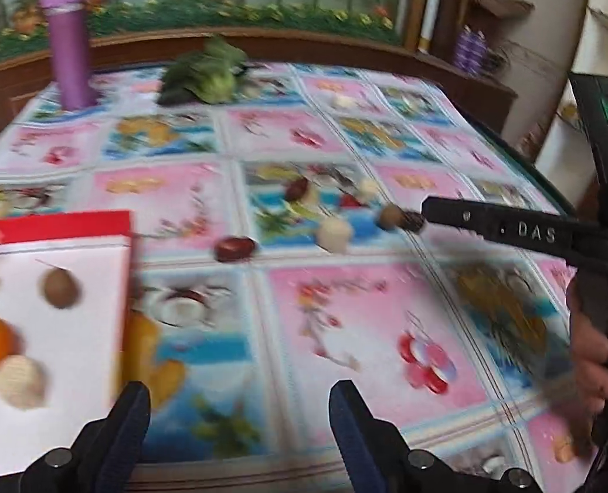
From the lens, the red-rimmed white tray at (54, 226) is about 208 millimetres away.
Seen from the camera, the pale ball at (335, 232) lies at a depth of 269 millimetres.
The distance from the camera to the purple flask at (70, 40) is 372 millimetres.
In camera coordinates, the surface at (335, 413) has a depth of 107 millimetres.
